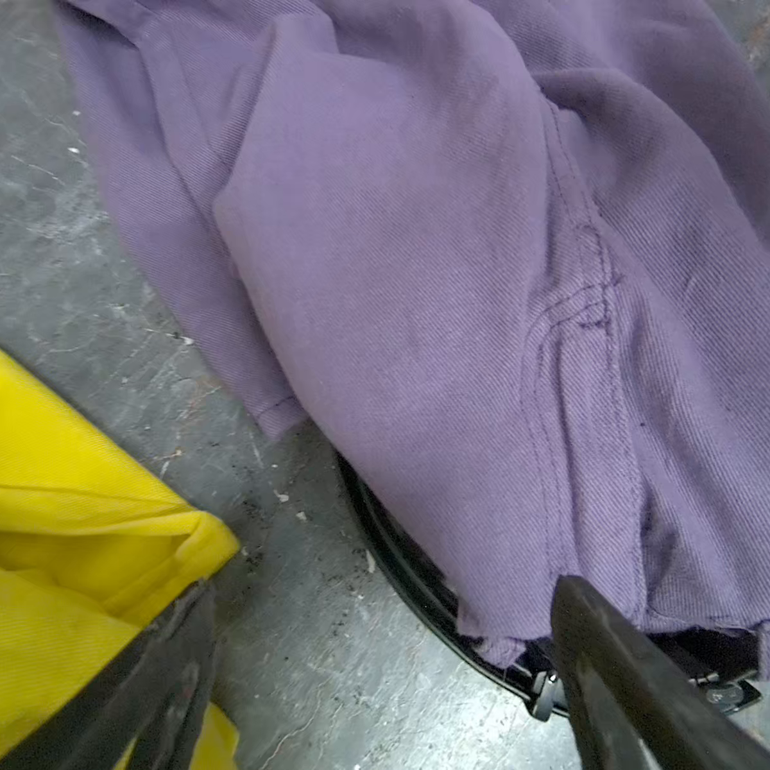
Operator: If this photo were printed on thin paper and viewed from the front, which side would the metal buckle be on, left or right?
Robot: Right
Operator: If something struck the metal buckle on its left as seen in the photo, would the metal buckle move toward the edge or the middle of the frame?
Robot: The edge
